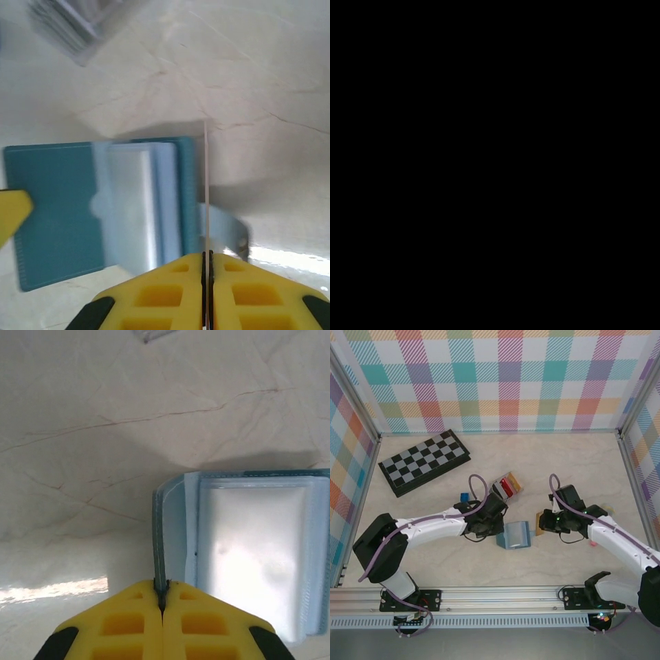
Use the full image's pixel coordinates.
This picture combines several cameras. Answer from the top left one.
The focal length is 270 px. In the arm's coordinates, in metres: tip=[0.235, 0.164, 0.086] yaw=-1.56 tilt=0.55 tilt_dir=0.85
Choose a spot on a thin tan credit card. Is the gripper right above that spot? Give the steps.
Thin tan credit card: pixel (206, 178)
Going straight down, the gripper lands at: (262, 209)
Gap right in the image ≈ -0.038 m
Gap up in the image ≈ 0.017 m
Image right, in the arm's axes = (cos(yaw), sin(yaw)) = (cos(-1.56), sin(-1.56)) = (0.011, -1.000)
Image up, in the arm's axes = (-sin(yaw), cos(yaw)) = (1.000, 0.011)
Move = gap right × image right + gap up × image up = -0.038 × (0.011, -1.000) + 0.017 × (1.000, 0.011) = (0.017, 0.038) m
New position = tip + move = (0.235, 0.164) + (0.017, 0.038) = (0.252, 0.202) m
Length of the move = √(0.017² + 0.038²) = 0.042 m
Lined up (within 0.02 m)? 0.042 ≥ 0.02, so no
